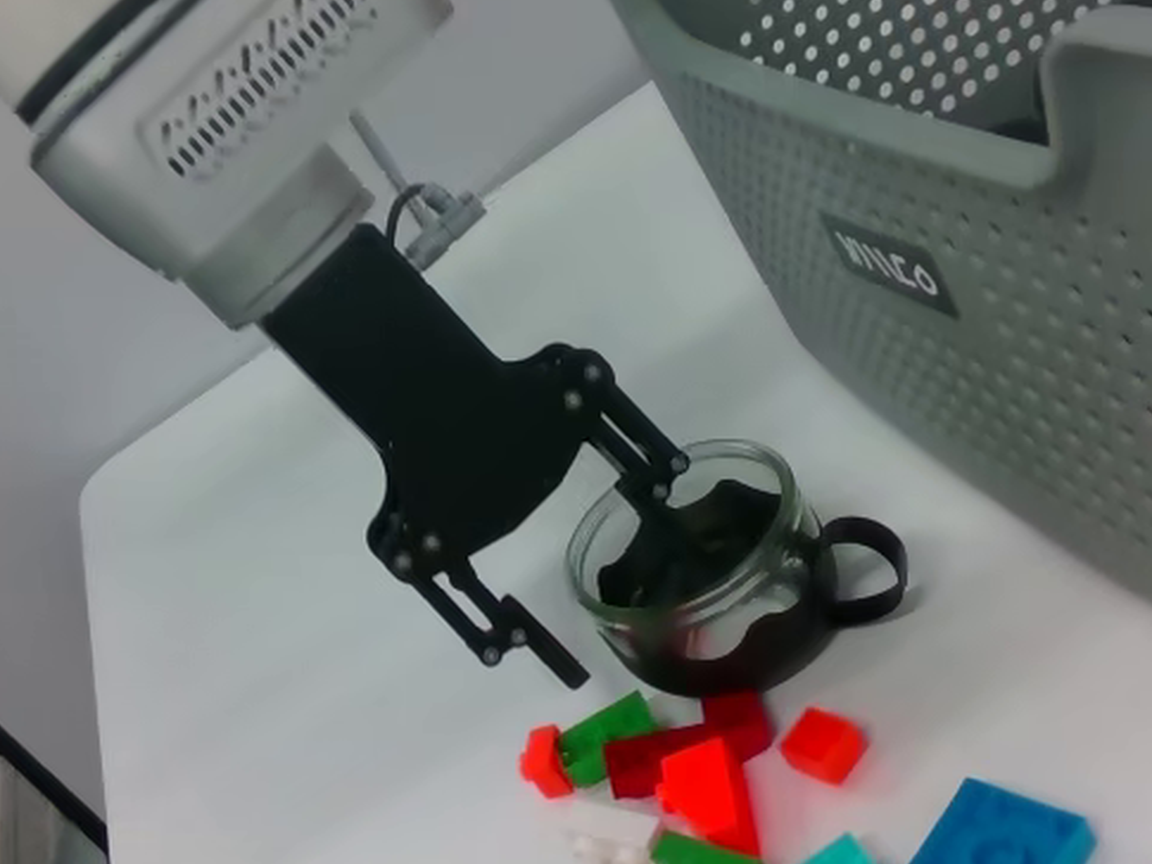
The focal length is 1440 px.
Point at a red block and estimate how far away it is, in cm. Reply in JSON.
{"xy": [823, 744], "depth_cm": 39.1}
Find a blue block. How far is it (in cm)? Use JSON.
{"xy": [998, 862], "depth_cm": 34.0}
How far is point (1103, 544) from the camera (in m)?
0.373
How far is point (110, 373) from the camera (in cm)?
81.7
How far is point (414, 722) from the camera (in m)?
0.508
